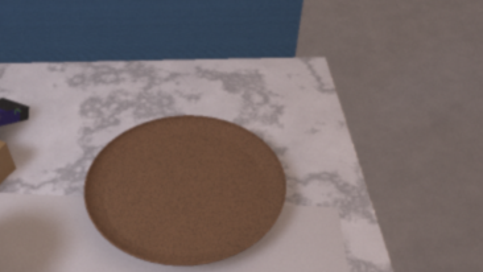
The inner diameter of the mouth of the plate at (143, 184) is 22 cm.
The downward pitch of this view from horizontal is 42 degrees.
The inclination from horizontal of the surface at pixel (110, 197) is 1 degree.
